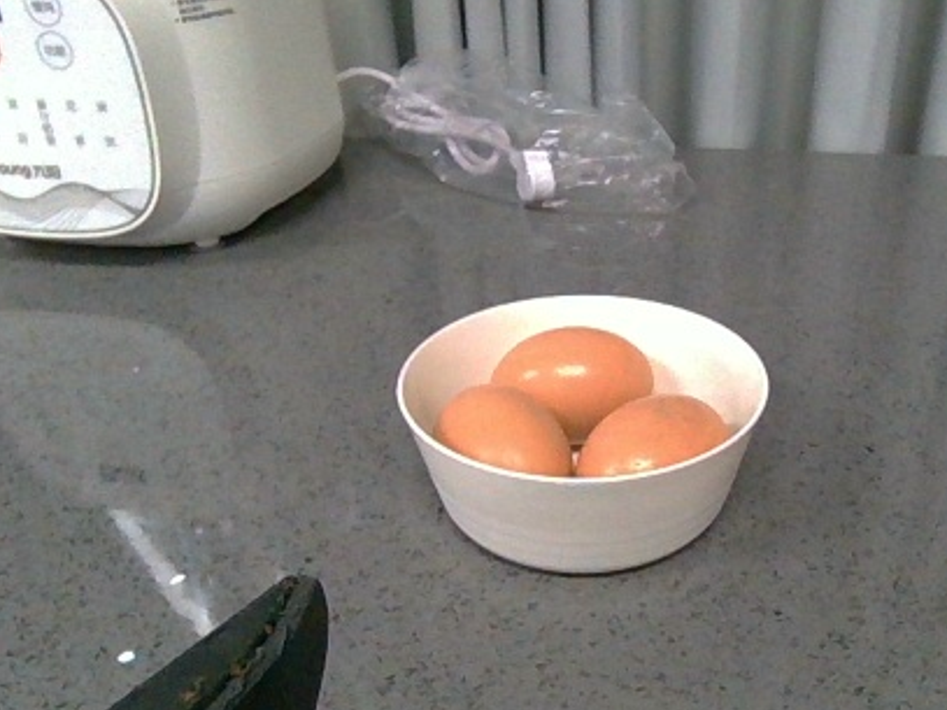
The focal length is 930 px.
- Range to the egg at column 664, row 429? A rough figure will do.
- Around 28 cm.
